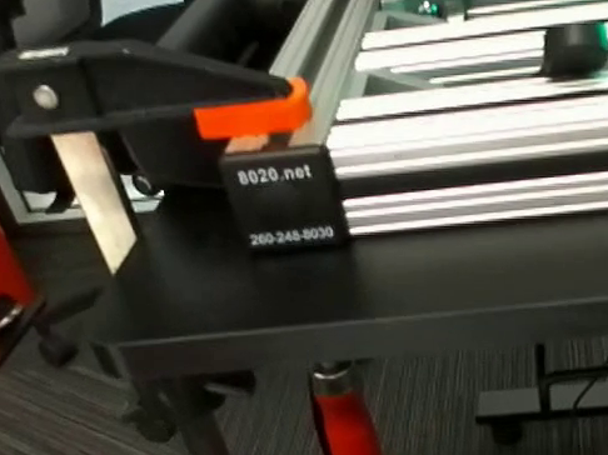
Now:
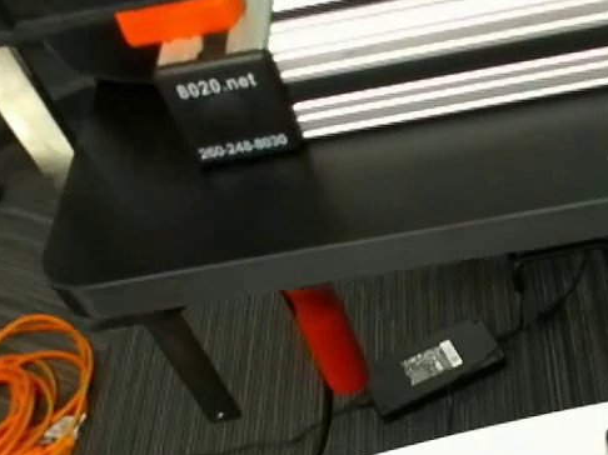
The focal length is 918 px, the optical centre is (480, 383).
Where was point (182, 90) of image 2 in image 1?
[242, 176]
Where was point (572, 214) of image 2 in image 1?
[598, 310]
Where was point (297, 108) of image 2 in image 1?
[346, 204]
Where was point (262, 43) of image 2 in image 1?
[321, 140]
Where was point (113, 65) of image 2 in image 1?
[189, 168]
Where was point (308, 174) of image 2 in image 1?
[349, 264]
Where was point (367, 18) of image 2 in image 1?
[420, 126]
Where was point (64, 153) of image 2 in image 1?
[127, 240]
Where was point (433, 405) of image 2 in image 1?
out of view
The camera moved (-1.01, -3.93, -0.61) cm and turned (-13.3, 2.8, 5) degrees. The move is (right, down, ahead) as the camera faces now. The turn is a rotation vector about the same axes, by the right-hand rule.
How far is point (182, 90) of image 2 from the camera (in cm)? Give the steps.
Match in image 1: (242, 176)
Lens distortion: small
Without the rotation = (242, 176) rotated by (13.3, -2.8, -5) degrees = (142, -43)
Shift in y = -43 − 90 = -133 px
Pixels from centre = -43 − 383 = -426 px
Depth = (focal length × move down − pixels from centre × move ahead) ÷ shift = (918 × (-3.93) − (-426) × (-0.61)) ÷ (-133) = (-3607.74 − 259.86) ÷ (-133) = -3867.6 ÷ (-133) = 29.1 cm
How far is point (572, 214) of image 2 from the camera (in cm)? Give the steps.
Match in image 1: (598, 310)
Lens distortion: small
Without the rotation = (598, 310) rotated by (13.3, -2.8, -5) degrees = (540, 80)
Shift in y = 80 − 214 = -134 px
Pixels from centre = 80 − 383 = -303 px
Depth = (focal length × move down − pixels from centre × move ahead) ÷ shift = (918 × (-3.93) − (-303) × (-0.61)) ÷ (-134) = (-3607.74 − 184.83) ÷ (-134) = -3792.57 ÷ (-134) = 28.3 cm
